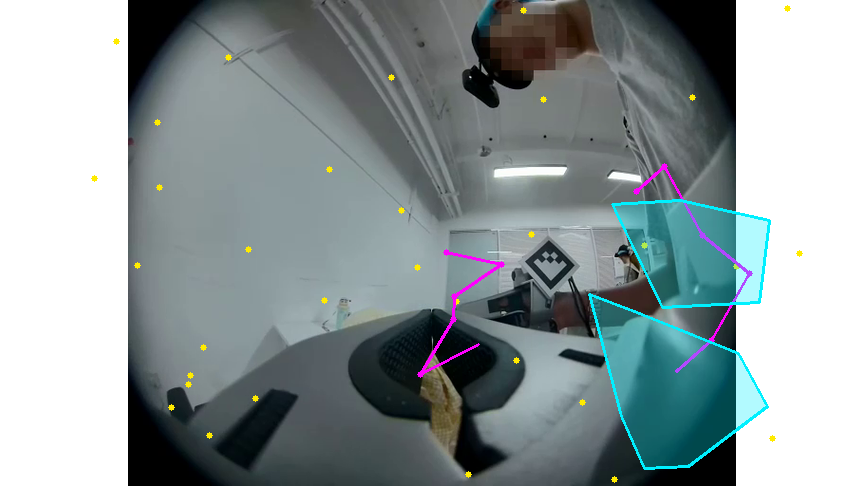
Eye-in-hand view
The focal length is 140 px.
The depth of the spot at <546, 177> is 8ft.
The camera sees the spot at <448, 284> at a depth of 10ft.
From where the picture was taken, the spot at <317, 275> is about 3ft away.
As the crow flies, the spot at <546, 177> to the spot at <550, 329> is 12ft.
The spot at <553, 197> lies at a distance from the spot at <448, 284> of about 10ft.
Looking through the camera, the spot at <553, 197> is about 9ft away.
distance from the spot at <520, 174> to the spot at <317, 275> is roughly 9ft
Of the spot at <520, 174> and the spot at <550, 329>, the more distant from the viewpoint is the spot at <520, 174>.
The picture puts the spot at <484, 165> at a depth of 7ft.
